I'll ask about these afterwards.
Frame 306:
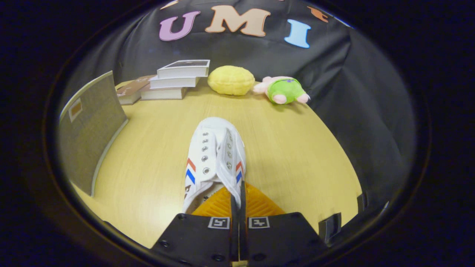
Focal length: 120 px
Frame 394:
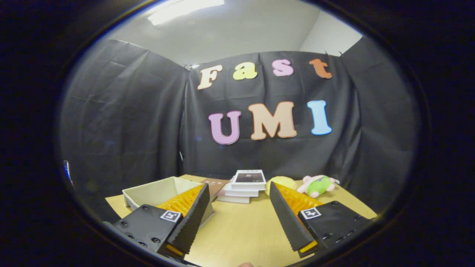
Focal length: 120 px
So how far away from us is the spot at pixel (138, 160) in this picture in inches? approximately 25.9in
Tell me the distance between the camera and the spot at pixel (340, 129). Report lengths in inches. approximately 28.7in
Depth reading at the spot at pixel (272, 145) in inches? approximately 37.1in
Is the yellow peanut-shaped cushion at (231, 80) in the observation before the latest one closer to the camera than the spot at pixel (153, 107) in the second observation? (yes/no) yes
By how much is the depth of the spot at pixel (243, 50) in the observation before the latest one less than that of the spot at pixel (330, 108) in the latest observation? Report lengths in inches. 9.6in
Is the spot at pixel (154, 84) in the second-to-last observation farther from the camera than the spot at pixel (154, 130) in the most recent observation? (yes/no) no
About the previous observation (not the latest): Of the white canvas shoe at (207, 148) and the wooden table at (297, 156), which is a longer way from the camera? the wooden table
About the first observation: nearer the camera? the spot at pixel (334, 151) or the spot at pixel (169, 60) the spot at pixel (334, 151)
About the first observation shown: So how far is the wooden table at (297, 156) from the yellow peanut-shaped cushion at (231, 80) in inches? approximately 12.6in
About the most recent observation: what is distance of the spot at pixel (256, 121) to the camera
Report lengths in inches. approximately 39.4in
